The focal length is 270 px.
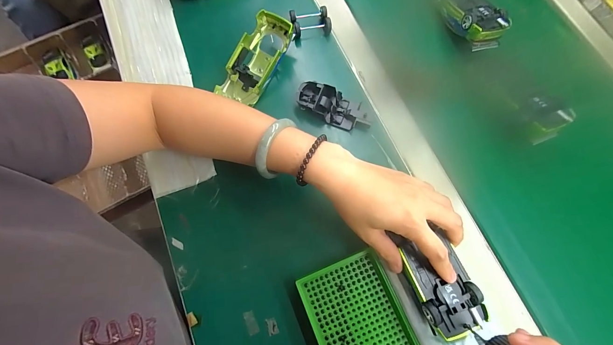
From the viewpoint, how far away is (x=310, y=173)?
25.0 cm

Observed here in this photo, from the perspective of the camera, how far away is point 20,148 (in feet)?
0.629

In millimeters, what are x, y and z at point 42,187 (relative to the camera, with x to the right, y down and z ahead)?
(-201, 12, 207)

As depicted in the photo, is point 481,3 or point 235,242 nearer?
point 235,242

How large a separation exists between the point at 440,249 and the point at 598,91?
0.442 metres

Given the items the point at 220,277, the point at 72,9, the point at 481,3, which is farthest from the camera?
the point at 72,9

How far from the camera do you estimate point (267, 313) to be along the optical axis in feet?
0.961

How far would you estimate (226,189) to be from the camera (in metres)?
0.334

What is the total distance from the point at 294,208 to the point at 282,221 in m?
0.020

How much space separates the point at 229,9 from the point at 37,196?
377 mm

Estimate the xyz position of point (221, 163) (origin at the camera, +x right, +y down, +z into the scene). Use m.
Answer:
(-0.105, -0.011, 0.339)

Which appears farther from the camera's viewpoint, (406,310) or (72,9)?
(72,9)

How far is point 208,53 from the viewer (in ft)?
1.630

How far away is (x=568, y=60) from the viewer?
45.3 cm

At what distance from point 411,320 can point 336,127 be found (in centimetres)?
23.3

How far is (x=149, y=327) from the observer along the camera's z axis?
20.0 cm

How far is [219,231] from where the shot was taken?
0.320 meters

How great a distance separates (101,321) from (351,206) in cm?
20.0

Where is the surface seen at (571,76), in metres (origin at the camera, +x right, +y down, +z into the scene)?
(0.442, -0.161, 0.455)

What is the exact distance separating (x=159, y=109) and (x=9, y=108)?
10.6 centimetres

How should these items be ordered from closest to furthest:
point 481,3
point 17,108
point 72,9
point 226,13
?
point 17,108
point 481,3
point 226,13
point 72,9

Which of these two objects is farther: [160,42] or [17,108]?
[160,42]

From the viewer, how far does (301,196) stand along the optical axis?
324 mm
